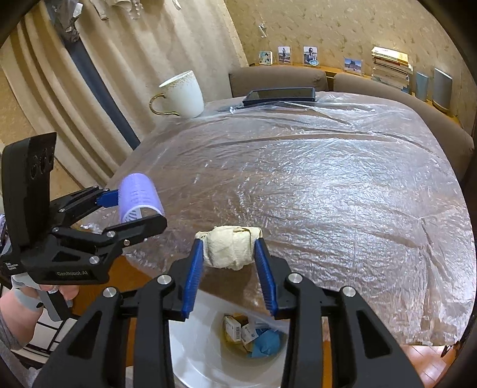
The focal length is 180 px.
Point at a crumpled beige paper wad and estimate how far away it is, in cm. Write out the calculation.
Pixel: (231, 249)
Opposite edges: (226, 268), (229, 225)
Span in pixels = √((229 - 226)² + (268 - 225)²) = 43 px
Actual span ≈ 2.9 cm
Distance = focal length × actual span / span in pixels = 180 × 2.9 / 43 = 12.1 cm
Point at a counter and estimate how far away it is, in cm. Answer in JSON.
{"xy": [328, 185], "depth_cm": 18.6}
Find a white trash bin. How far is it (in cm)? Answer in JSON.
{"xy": [208, 352], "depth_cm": 32.4}
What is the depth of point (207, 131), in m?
0.348
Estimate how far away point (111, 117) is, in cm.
103.5
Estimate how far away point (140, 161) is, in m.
0.385
